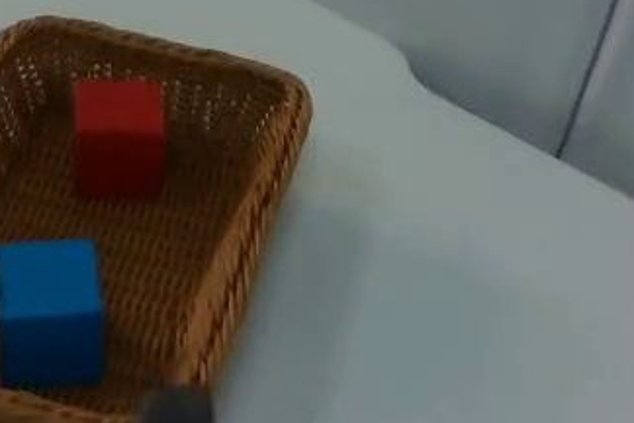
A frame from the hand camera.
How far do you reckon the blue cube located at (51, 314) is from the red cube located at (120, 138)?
14.1 cm
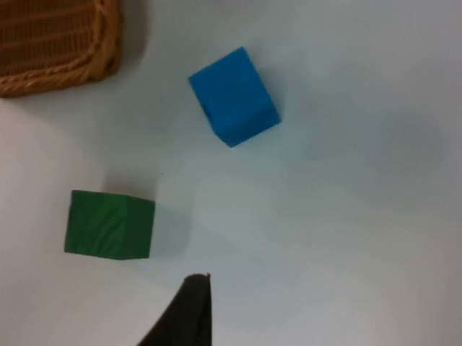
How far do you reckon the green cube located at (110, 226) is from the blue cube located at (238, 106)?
13.3 cm
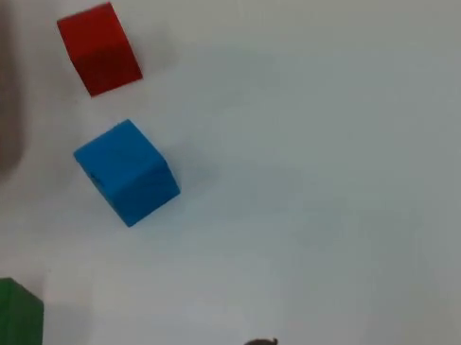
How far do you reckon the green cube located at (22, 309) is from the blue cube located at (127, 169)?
11.6 cm
